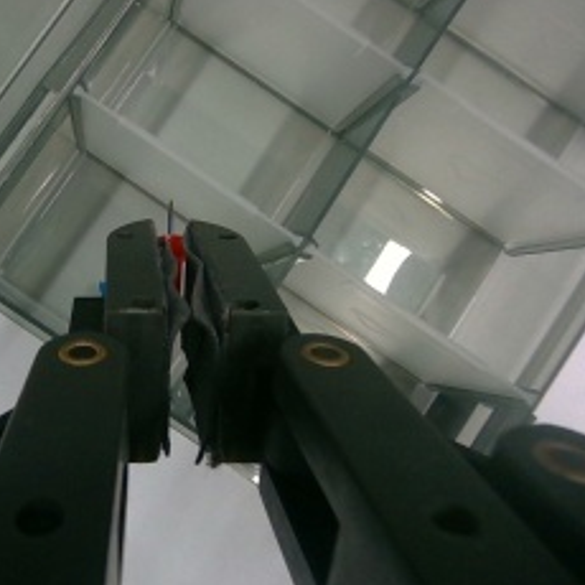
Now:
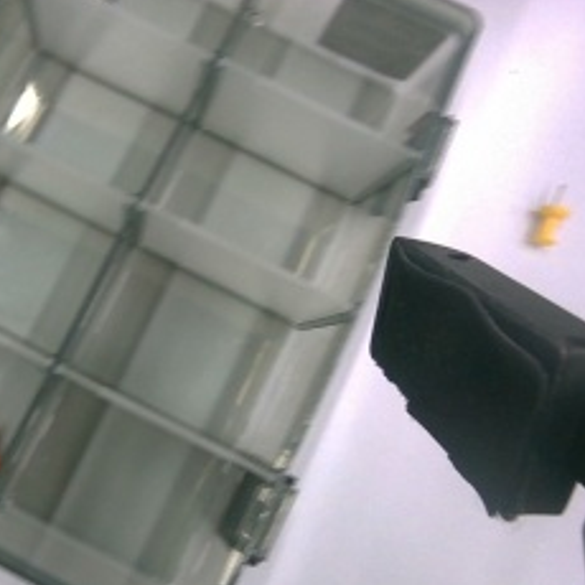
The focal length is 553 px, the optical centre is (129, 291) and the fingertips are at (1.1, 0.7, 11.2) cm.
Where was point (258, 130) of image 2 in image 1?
[492, 33]
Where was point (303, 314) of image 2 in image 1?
[534, 233]
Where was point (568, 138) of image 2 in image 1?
out of view
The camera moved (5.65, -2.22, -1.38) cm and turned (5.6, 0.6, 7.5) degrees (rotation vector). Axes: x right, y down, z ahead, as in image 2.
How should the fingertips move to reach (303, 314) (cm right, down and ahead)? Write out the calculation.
In image 1: (534, 233)
Lens distortion: small
Corrected for the turn = (534, 233) rotated by (-5.6, -0.6, -7.5) degrees = (514, 236)
Parallax in x = 514 - 303 = 211 px
Pixels from centre = 514 - 129 = 385 px
Depth = (focal length × move right - pixels from centre × move ahead) / parallax = (553 × 5.65 - 385 × (-1.38)) / 211 = (3124.45 - (-531.3)) / 211 = 3655.75 / 211 = 17.3 cm
Right of the camera = (x - centre x) × depth / focal length = (303 - 129) × 17.3 / 553 = 5.4 cm
Down from the camera = (y - centre y) × depth / focal length = (314 - 291) × 17.3 / 553 = 0.7 cm
Offset = (right, down, depth) - fingertips = (5.4, 0.7, 17.3) - (1.1, 0.7, 11.2) = (4.3, 0.0, 6.1) cm
Between the fingers? no
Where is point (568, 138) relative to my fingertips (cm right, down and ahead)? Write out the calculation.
In image 1: out of view, so can't triangulate
Depth ≈ 20.0 cm
Right of the camera ≈ 16.1 cm
Down from the camera ≈ -5.6 cm
Offset = (right, down, depth) - fingertips = (16.1, -5.6, 20.0) - (1.1, 0.7, 11.2) = (15.0, -6.3, 8.8) cm
Between the fingers? no
